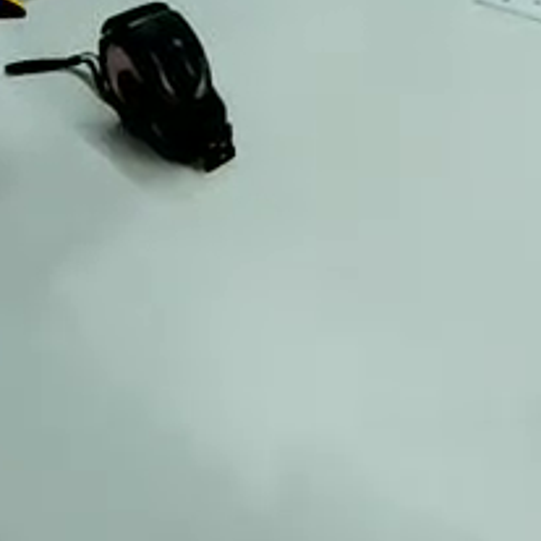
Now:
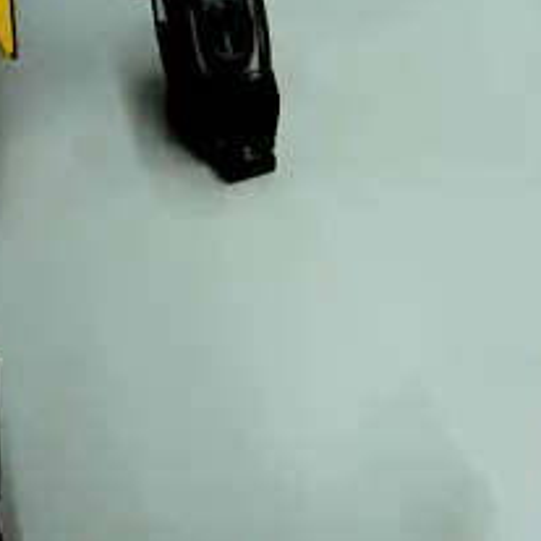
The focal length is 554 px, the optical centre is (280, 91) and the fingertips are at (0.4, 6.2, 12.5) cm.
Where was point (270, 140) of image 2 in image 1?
[228, 133]
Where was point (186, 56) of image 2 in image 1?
[155, 88]
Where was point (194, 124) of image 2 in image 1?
[168, 138]
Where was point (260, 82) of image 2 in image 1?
[207, 96]
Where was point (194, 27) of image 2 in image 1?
[159, 64]
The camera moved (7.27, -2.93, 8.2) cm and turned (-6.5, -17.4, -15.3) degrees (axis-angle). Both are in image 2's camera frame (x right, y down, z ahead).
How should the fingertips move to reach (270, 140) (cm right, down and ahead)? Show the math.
Match in image 1: (228, 133)
Lens distortion: small
With the camera's turn undone = (228, 133) rotated by (6.5, 17.4, 15.3) degrees = (395, 78)
Shift in x = 395 - 270 = 125 px
Pixels from centre = 395 - 280 = 115 px
Depth = (focal length · move right - pixels from centre · move ahead) / shift = (554 · 7.27 - 115 · 8.2) / 125 = (4027.58 - 943) / 125 = 3084.58 / 125 = 24.7 cm
Right of the camera = (x - centre x) · depth / focal length = (270 - 280) · 24.7 / 554 = -0.4 cm
Down from the camera = (y - centre y) · depth / focal length = (140 - 91) · 24.7 / 554 = 2.2 cm
From the fingertips = (right, down, depth) - fingertips = (-0.4, 2.2, 24.7) - (0.4, 6.2, 12.5) = (-0.8, -4.0, 12.2) cm
Between the fingers? no
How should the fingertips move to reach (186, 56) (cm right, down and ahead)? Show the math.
Match in image 1: (155, 88)
Lens distortion: small
With the camera's turn undone = (155, 88) rotated by (6.5, 17.4, 15.3) degrees = (337, 16)
Shift in x = 337 - 186 = 151 px
Pixels from centre = 337 - 280 = 57 px
Depth = (focal length · move right - pixels from centre · move ahead) / shift = (554 · 7.27 - 57 · 8.2) / 151 = (4027.58 - 467.4) / 151 = 3560.18 / 151 = 23.6 cm
Right of the camera = (x - centre x) · depth / focal length = (186 - 280) · 23.6 / 554 = -4.0 cm
Down from the camera = (y - centre y) · depth / focal length = (56 - 91) · 23.6 / 554 = -1.5 cm
From the fingertips = (right, down, depth) - fingertips = (-4.0, -1.5, 23.6) - (0.4, 6.2, 12.5) = (-4.4, -7.7, 11.1) cm
Between the fingers? no
